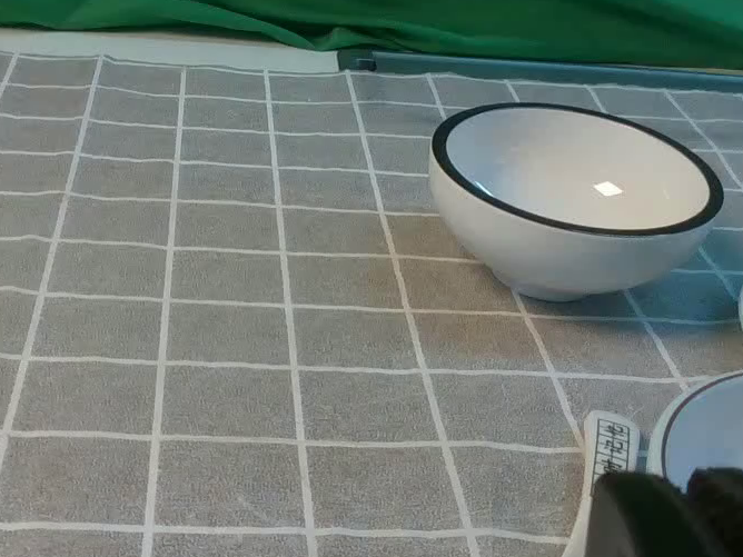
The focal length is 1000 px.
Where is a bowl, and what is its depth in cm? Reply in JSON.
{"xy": [577, 199], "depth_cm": 42.7}
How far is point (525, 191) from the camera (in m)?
0.427
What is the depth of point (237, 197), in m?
0.457
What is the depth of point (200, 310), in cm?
38.3
